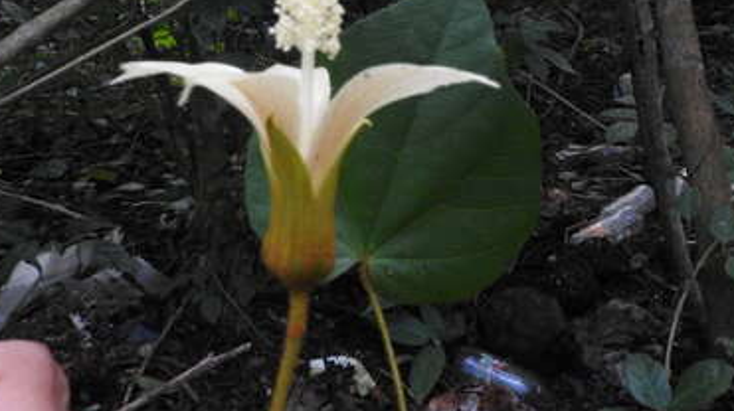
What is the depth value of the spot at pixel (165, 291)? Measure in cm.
It's 256.7 cm away.
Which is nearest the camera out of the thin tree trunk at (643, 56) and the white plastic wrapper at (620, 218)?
It looks like the thin tree trunk is nearer.
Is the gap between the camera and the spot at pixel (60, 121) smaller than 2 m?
no
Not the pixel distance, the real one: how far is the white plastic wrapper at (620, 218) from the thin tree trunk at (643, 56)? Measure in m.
My estimate is 0.705 m.
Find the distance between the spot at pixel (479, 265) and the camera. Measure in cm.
Around 131.6 cm.
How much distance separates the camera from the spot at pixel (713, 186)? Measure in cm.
210.9 cm, roughly.
